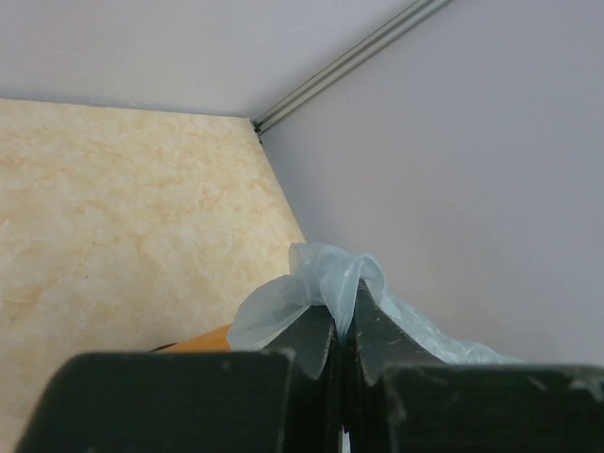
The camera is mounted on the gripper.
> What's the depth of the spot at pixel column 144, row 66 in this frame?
608 millimeters
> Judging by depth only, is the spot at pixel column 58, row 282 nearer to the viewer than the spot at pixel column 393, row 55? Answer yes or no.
yes
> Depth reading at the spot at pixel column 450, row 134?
773 millimeters
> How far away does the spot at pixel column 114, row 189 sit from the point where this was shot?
605 millimeters
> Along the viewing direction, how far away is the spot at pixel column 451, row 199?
795 millimeters
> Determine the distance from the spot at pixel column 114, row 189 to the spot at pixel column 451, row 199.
595 millimeters
